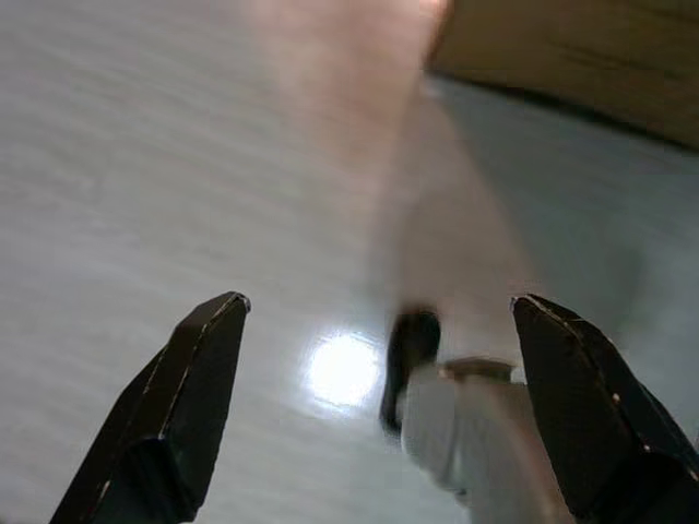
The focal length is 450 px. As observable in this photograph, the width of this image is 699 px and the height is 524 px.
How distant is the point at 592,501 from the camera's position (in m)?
0.077

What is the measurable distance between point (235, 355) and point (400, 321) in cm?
53.7

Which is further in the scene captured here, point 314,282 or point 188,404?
point 314,282

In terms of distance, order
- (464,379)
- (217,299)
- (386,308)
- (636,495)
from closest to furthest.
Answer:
1. (636,495)
2. (217,299)
3. (464,379)
4. (386,308)

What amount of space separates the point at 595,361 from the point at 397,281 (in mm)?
547

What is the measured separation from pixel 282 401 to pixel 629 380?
0.603 metres

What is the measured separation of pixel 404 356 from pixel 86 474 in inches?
21.55

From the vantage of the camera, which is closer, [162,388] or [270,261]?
[162,388]

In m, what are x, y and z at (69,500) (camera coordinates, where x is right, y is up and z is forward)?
(-0.039, -0.033, 0.061)

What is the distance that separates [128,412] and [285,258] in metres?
0.567

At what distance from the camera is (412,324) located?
612mm

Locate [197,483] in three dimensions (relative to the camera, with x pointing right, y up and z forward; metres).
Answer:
(-0.028, -0.039, 0.079)

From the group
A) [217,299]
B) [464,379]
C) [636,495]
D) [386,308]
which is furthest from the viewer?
[386,308]

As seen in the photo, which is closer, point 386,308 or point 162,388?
point 162,388

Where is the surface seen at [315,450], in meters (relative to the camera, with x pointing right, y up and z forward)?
(-0.053, -0.265, 0.623)

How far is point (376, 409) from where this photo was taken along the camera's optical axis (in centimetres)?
62.9

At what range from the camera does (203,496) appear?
0.268 ft

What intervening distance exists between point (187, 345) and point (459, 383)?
25.1 centimetres

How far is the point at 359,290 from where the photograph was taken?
62.8cm

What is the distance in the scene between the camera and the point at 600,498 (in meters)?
0.075

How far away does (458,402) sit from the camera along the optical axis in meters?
0.291

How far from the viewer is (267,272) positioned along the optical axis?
2.091 ft

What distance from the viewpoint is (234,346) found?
0.102m
